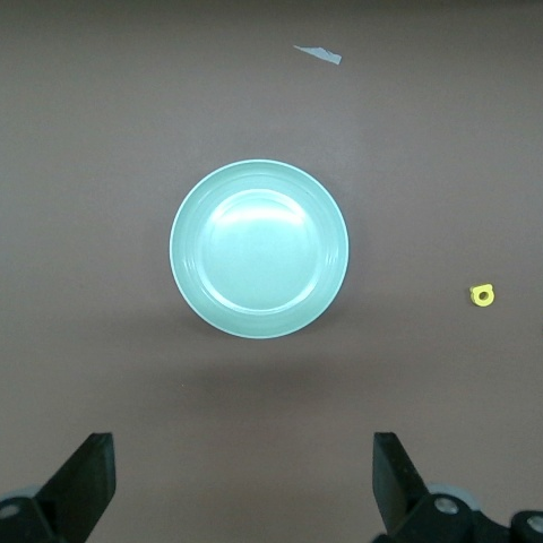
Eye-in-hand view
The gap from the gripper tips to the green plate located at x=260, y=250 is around 13.9 inches.
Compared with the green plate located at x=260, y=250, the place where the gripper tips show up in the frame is lower.
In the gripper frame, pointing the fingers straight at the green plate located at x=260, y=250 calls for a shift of 0.2 inches left and 2.4 inches up.
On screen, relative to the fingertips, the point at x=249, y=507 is lower.
